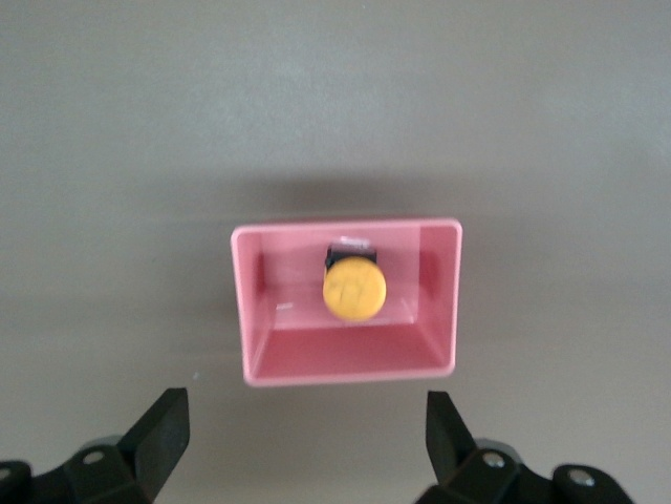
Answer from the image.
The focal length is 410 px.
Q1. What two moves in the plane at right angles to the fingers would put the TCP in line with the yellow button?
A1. 22 mm to the right and 30 mm up to line up with the yellow button.

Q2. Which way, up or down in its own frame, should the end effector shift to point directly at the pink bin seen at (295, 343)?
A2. In the gripper frame, pointing straight at the pink bin seen at (295, 343) requires the gripper to move down.

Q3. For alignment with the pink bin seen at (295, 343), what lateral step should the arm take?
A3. Best guess: 22 mm to the left.

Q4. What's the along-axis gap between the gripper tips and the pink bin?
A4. That'd be 153 mm.

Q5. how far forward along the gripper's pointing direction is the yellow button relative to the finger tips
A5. I'd say 87 mm.

